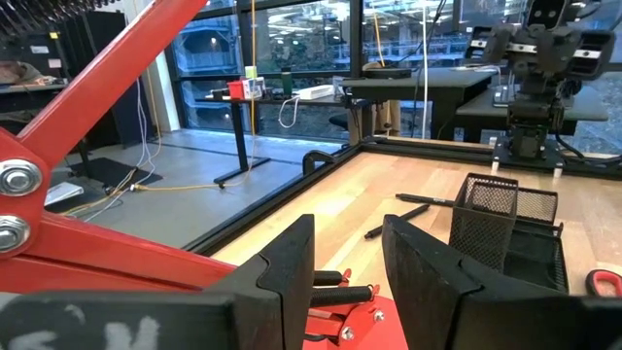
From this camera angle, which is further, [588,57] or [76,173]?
[76,173]

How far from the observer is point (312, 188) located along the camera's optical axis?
61.4cm

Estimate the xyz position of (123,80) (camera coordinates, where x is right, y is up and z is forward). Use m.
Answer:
(-0.056, 0.029, 0.092)

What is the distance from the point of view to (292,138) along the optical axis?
3.633 meters

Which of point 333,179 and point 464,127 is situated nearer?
point 333,179

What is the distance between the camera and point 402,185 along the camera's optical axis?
2.021 ft

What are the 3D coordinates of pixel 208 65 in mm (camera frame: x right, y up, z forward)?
(-1360, 1447, 4049)

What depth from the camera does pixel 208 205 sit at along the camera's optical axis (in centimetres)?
248.3

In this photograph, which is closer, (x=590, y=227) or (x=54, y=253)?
(x=54, y=253)

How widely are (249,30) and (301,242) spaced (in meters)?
4.058

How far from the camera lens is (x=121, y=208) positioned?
250.5 centimetres

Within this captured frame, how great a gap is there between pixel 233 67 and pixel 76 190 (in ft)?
7.162

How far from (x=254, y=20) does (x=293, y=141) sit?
1.421 metres

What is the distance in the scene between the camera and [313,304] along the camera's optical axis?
0.591 ft

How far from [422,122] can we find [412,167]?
0.417 m

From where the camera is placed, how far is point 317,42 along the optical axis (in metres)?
3.395

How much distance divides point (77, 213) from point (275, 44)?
2.573m

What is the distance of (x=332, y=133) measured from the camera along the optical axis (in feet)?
11.172

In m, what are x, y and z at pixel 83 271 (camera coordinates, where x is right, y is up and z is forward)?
(-0.072, -0.030, 0.098)

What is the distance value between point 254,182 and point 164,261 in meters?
2.803

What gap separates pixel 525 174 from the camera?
0.624 m

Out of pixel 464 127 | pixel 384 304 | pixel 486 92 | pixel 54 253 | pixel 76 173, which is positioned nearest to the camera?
pixel 54 253

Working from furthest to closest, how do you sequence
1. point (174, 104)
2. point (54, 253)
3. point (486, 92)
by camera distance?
point (174, 104) > point (486, 92) > point (54, 253)
